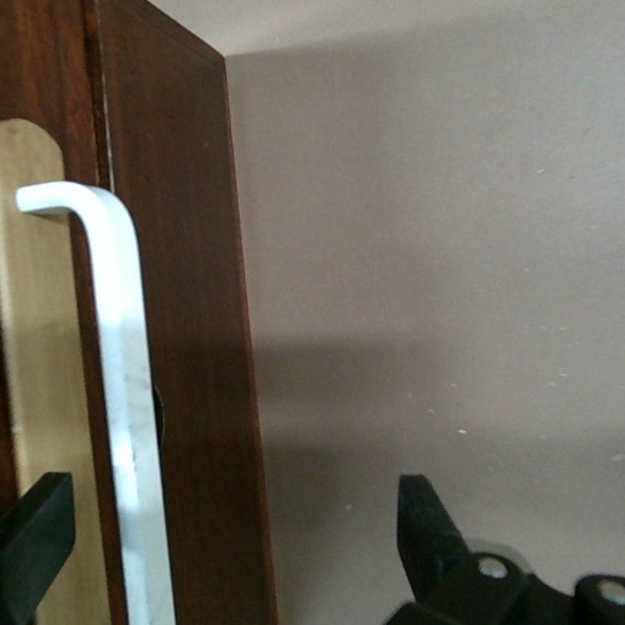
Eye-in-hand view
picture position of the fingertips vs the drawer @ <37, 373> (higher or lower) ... lower
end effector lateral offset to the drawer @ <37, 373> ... left 5 centimetres
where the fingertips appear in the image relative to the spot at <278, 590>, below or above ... above
